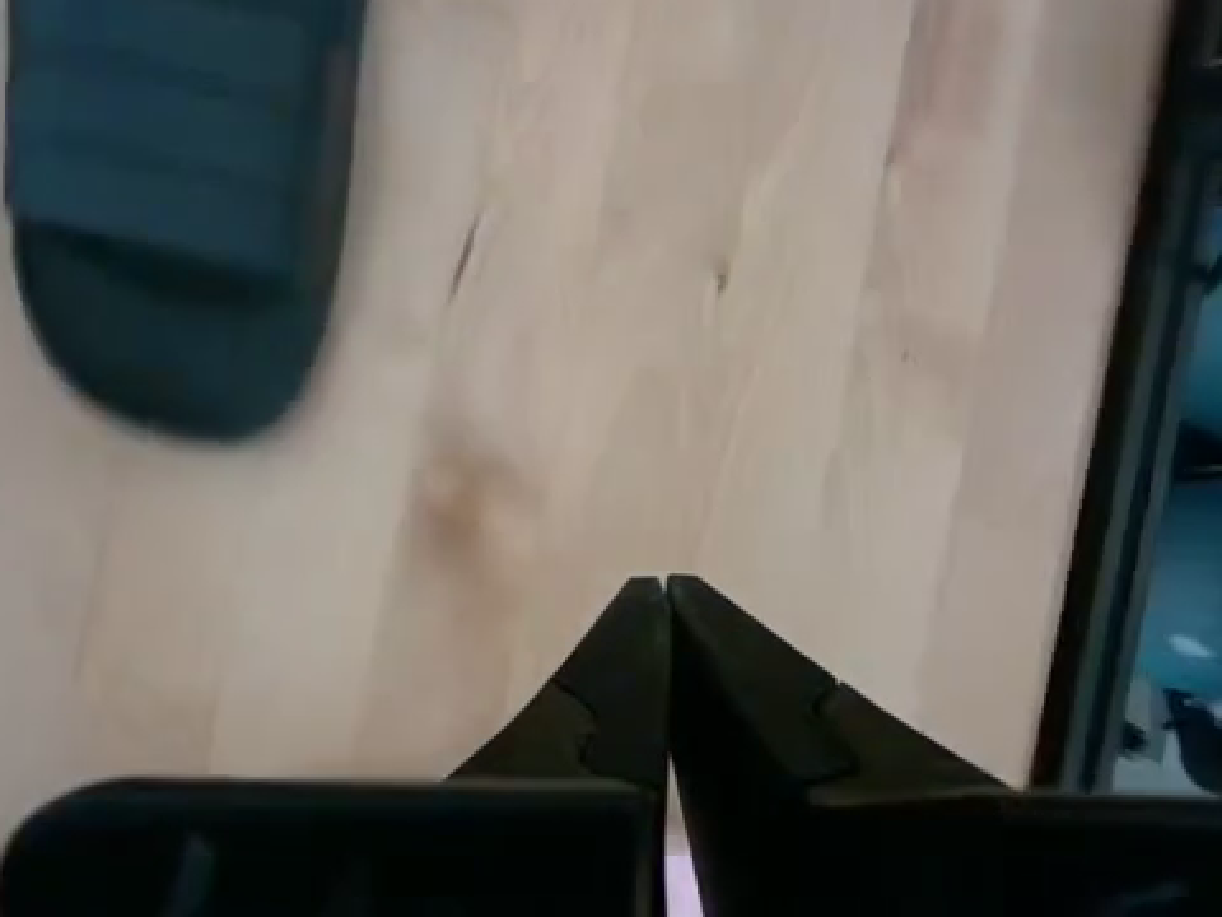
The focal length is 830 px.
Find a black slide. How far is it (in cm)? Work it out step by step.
Pixel: (179, 98)
Edges: (12, 212), (343, 222)
Size in pixels = sqrt((343 - 12)^2 + (222 - 212)^2) = 331 px
Real size: about 8.9 cm
Depth = focal length * real size / size in pixels = 830 * 8.9 / 331 = 22.3 cm
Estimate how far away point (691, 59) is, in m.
0.271
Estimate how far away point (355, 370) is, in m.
0.265
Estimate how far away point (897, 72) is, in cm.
27.6
